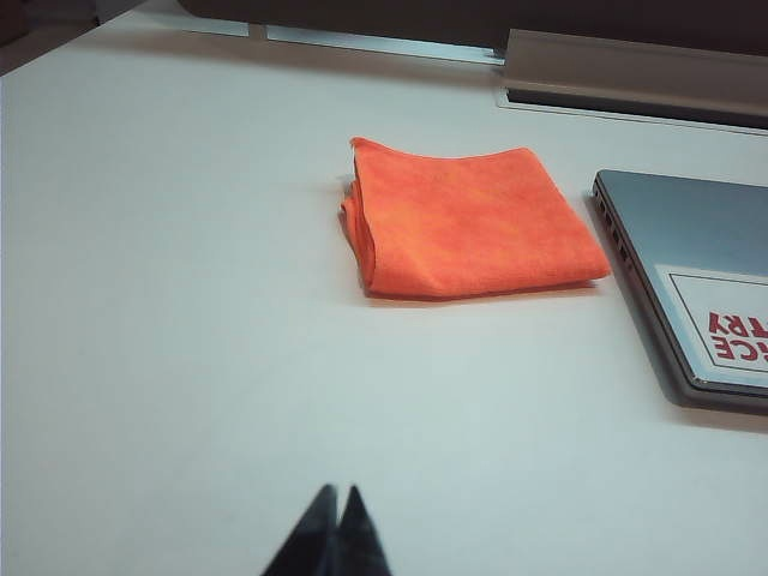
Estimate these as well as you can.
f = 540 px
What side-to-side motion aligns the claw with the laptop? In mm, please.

205 millimeters right

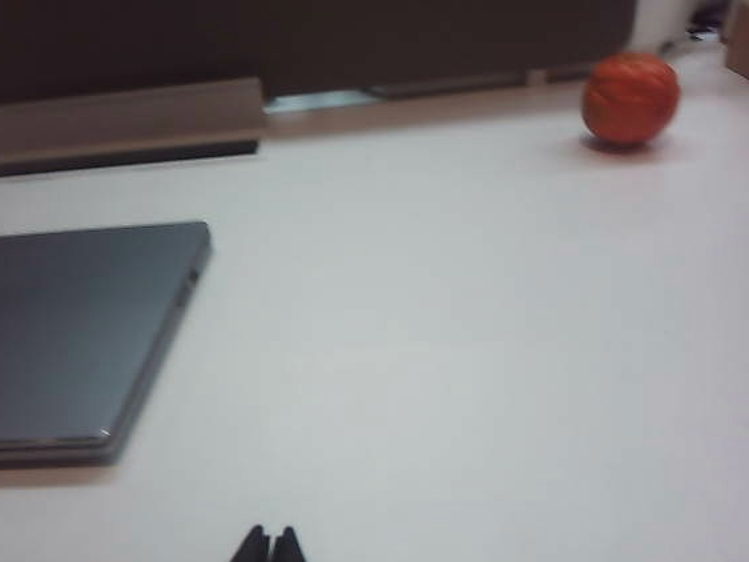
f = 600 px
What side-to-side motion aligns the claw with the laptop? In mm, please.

174 millimeters left

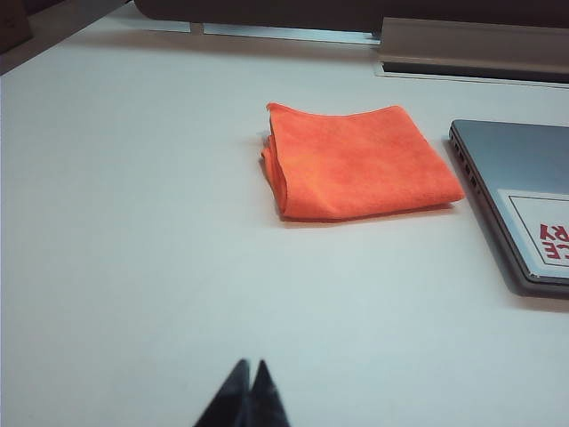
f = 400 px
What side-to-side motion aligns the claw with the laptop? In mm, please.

207 millimeters right

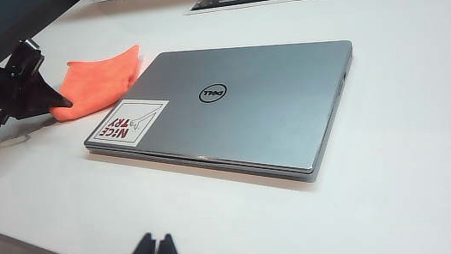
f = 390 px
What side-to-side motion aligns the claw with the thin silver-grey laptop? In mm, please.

56 millimeters right

